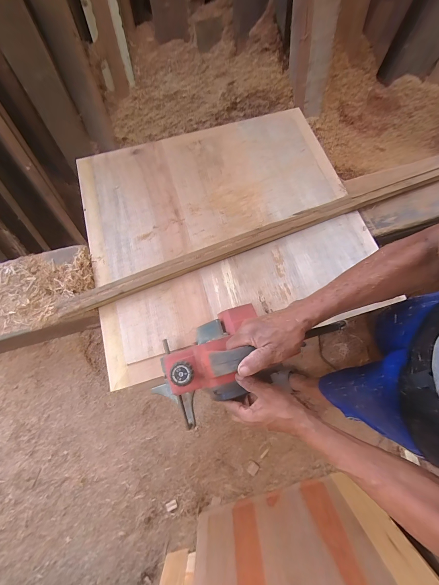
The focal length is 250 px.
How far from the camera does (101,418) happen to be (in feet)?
3.890

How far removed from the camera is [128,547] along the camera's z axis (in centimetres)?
103.3

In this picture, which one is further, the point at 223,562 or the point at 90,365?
the point at 90,365

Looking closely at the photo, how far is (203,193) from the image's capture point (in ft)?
2.117

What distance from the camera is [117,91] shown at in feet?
2.822

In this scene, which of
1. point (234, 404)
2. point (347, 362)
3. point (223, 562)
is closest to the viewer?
point (234, 404)

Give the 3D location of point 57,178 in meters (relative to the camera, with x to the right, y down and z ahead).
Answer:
(-0.696, -0.492, 1.096)

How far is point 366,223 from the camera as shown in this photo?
0.636 meters

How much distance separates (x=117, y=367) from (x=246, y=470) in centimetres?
87.9

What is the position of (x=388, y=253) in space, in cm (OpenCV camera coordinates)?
(24.7, -5.7, 37.2)

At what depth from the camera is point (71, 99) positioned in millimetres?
836

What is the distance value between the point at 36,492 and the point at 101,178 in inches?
53.44

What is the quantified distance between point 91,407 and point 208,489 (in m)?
0.636

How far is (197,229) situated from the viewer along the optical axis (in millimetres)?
615

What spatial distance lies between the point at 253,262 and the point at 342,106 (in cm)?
95.8

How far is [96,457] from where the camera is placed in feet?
3.720

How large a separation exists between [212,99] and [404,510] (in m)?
1.128

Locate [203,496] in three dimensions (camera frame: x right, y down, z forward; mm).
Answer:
(-68, 850, 1064)

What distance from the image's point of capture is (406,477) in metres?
0.335

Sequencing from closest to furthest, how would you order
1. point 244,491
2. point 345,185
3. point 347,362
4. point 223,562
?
1. point 345,185
2. point 223,562
3. point 244,491
4. point 347,362

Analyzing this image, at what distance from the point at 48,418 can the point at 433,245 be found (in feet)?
4.978

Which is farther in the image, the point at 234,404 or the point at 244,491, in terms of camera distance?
the point at 244,491

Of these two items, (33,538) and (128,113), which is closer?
(128,113)
